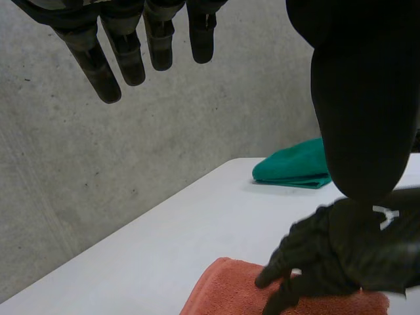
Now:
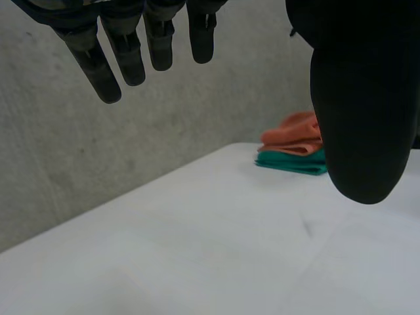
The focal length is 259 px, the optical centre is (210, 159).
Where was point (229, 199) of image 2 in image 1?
[233, 220]
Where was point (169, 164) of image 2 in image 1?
[171, 187]
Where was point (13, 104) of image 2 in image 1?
[17, 148]
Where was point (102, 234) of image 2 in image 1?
[113, 268]
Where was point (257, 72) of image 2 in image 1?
[249, 87]
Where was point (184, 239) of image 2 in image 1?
[194, 268]
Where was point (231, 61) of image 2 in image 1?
[222, 79]
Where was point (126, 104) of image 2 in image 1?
[125, 134]
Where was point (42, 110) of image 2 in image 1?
[45, 150]
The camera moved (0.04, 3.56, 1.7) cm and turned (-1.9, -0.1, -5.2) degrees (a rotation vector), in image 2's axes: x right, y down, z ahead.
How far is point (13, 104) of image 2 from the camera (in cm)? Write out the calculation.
Same point in image 1: (17, 148)
Lens distortion: small
Without the rotation = (17, 148) rotated by (1.9, 0.1, 5.2) degrees = (19, 122)
Parallax in y = 122 - 104 = 18 px
Pixels from centre = 122 - 159 = -37 px
Depth = (focal length * move down - pixels from centre * move ahead) / parallax = (259 * 3.56 - (-37) * 1.7) / 18 = (922.04 - (-62.9)) / 18 = 984.94 / 18 = 54.7 cm
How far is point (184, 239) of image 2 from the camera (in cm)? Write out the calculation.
Same point in image 1: (194, 268)
Lens distortion: small
Without the rotation = (194, 268) rotated by (1.9, 0.1, 5.2) degrees = (185, 256)
Parallax in y = 256 - 239 = 17 px
Pixels from centre = 256 - 159 = 97 px
Depth = (focal length * move down - pixels from centre * move ahead) / parallax = (259 * 3.56 - 97 * 1.7) / 17 = (922.04 - 164.9) / 17 = 757.14 / 17 = 44.5 cm
